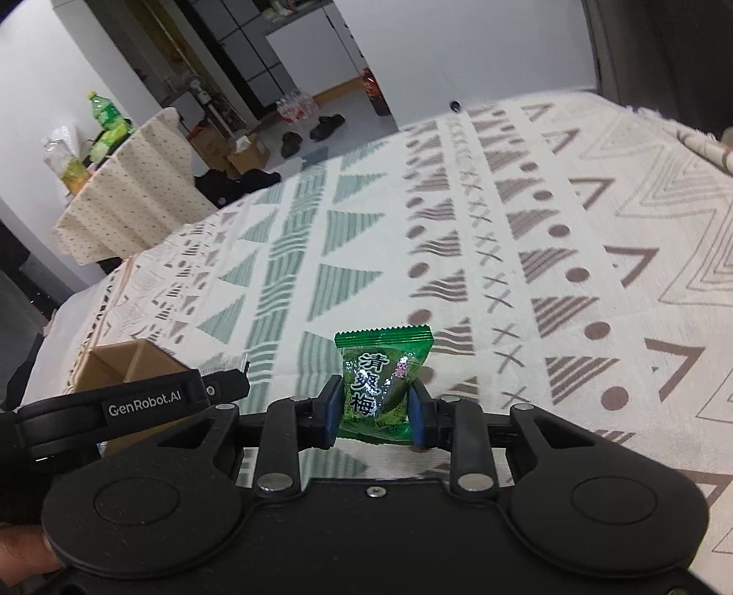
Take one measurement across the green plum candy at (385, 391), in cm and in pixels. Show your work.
Physical size ≈ 4.6 cm
Opposite edges: (383, 328), (387, 443)
Size in the image = √((387 - 383)² + (443 - 328)²) = 115 px
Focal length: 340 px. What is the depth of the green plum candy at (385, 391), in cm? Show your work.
Depth = focal length · physical size / size in the image = 340 · 4.6 / 115 = 13.6 cm
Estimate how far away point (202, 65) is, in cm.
232.0
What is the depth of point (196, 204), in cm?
88.6
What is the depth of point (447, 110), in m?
1.24
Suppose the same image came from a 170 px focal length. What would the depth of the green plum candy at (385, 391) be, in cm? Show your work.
Depth = focal length · physical size / size in the image = 170 · 4.6 / 115 = 6.8 cm
